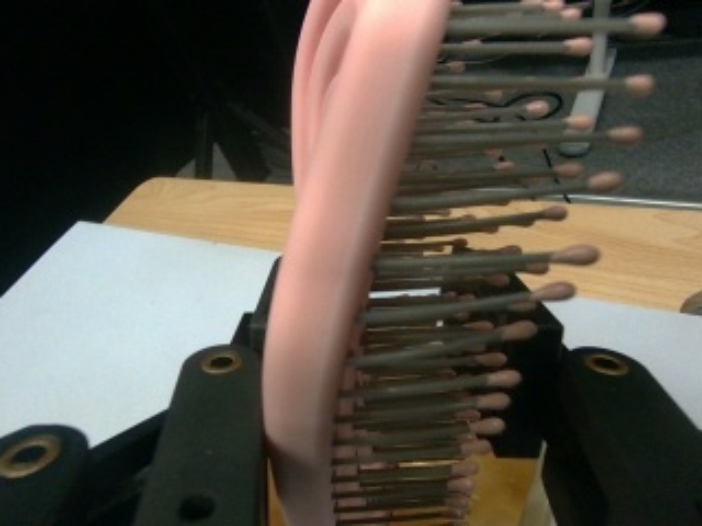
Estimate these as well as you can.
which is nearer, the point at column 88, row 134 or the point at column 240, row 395 point at column 240, row 395
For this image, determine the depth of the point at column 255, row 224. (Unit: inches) 17.0
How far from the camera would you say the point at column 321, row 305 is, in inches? 2.2
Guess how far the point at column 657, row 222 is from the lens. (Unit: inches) 12.2
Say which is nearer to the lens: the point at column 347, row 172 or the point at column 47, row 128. point at column 347, row 172
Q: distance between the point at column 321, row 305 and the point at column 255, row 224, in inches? 15.2
